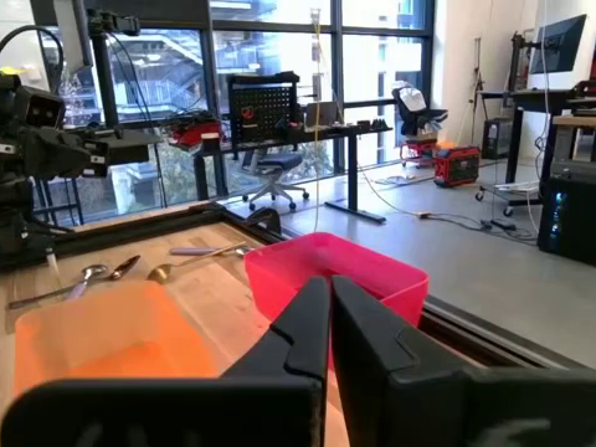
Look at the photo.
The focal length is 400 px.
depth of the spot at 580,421 The spot at 580,421 sits 3.6 cm from the camera.
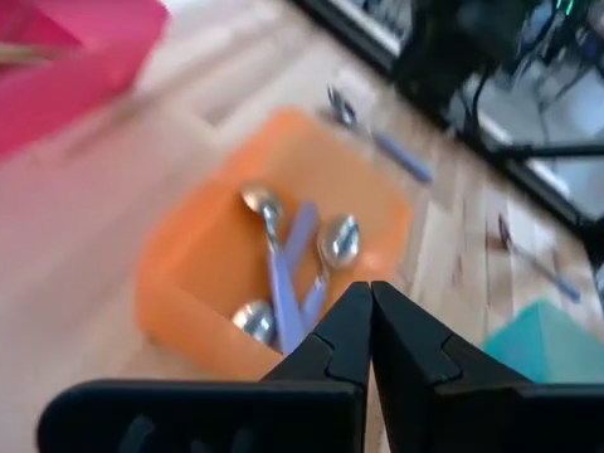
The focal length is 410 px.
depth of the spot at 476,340 The spot at 476,340 sits 36.8 cm from the camera.
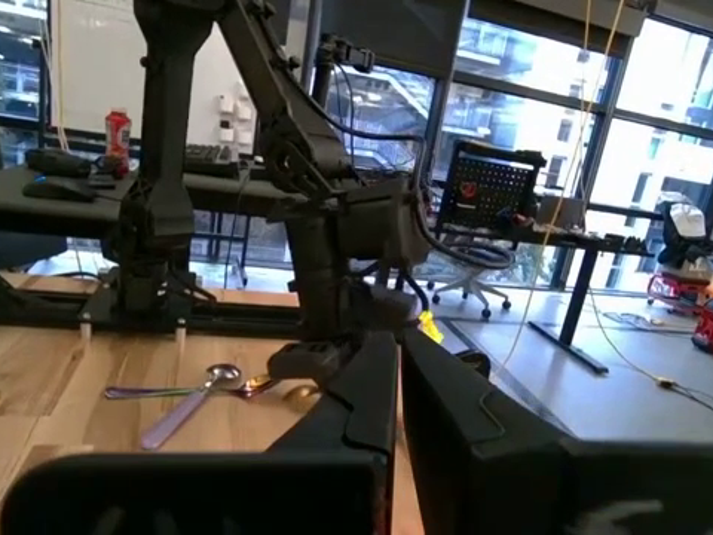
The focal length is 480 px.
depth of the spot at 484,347 The spot at 484,347 sits 301.0 cm from the camera.
